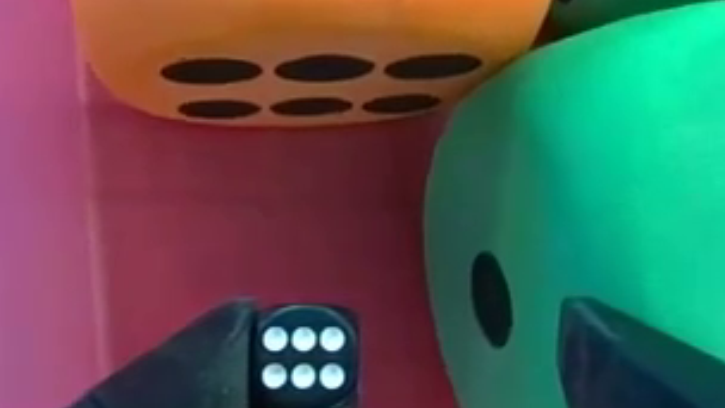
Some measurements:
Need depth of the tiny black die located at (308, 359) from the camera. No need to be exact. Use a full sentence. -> In this image, the depth of the tiny black die located at (308, 359) is roughly 10 cm.
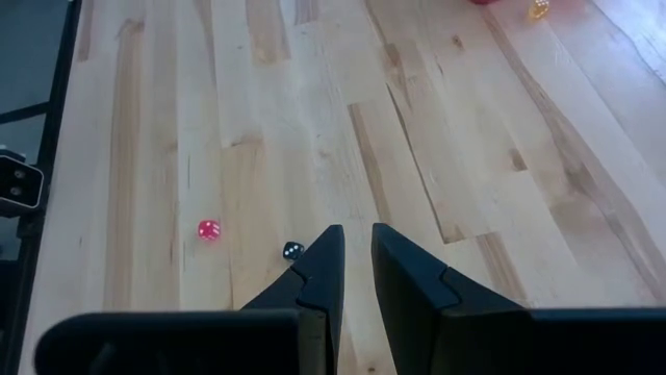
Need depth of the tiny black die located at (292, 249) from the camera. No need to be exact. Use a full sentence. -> In this image, the depth of the tiny black die located at (292, 249) is roughly 28 cm.
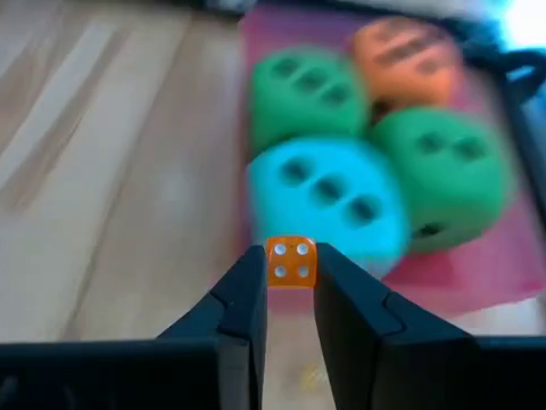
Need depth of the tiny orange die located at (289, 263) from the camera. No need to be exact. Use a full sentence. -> In this image, the depth of the tiny orange die located at (289, 263) is roughly 10 cm.
